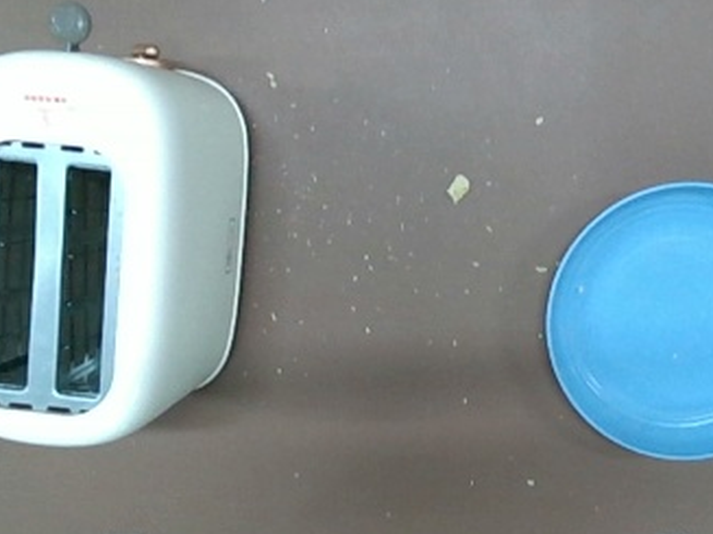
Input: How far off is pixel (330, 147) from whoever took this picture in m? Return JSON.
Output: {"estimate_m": 0.615}
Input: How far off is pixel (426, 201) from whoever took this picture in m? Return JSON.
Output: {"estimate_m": 0.611}
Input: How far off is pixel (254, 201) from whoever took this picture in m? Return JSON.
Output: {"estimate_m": 0.629}
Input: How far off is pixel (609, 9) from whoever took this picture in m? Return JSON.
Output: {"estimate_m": 0.573}
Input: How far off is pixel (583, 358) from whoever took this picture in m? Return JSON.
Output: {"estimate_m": 0.600}
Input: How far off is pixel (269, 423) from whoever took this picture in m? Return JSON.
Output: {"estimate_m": 0.651}
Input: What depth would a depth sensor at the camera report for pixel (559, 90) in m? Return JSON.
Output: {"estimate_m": 0.586}
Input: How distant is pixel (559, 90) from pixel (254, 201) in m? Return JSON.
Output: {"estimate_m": 0.235}
